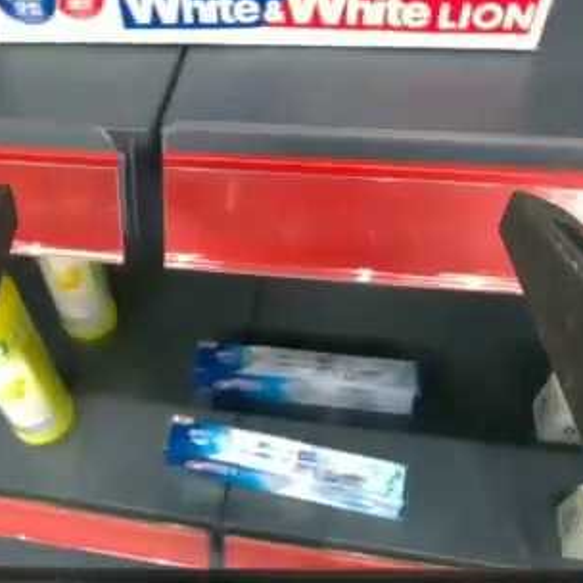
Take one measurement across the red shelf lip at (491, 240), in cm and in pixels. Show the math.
Actual size: about 3.8 cm
Edge pixels: (489, 289), (496, 167)
Size in the image = sqrt((496 - 489)^2 + (289 - 167)^2) = 122 px
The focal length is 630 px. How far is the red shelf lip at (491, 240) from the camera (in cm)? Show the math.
Depth = focal length * actual size / size in the image = 630 * 3.8 / 122 = 19.6 cm
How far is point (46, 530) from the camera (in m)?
0.566
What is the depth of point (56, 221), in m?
0.217
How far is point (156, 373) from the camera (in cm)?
62.3
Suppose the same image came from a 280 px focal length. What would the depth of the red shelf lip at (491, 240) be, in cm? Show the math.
Depth = focal length * actual size / size in the image = 280 * 3.8 / 122 = 8.7 cm
